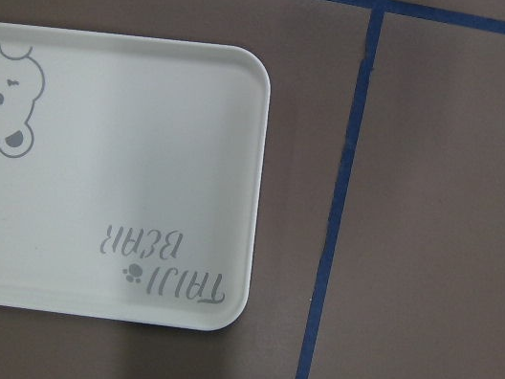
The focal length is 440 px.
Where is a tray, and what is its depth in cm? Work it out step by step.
Position in the image: (120, 143)
Opposite edges: (95, 316), (124, 36)
Size in pixels = sqrt((124 - 95)**2 + (316 - 36)**2) = 281 px
Real size ~ 22.6 cm
Depth = focal length * real size / size in pixels = 440 * 22.6 / 281 = 35.4 cm
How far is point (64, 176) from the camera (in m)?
0.359
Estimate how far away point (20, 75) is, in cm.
35.6
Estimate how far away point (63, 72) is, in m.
0.355
